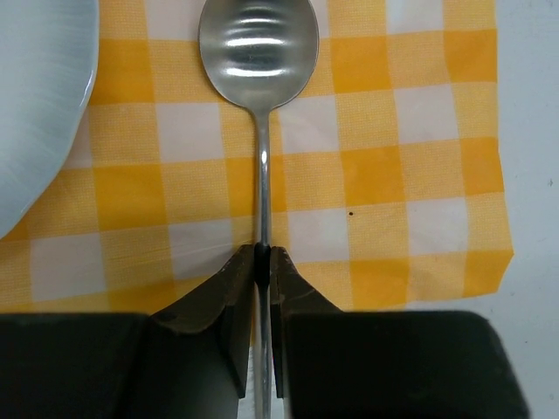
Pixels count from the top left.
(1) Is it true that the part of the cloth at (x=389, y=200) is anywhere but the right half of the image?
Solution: no
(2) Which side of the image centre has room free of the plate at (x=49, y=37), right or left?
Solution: right
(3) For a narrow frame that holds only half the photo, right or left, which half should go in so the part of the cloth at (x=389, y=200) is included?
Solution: right
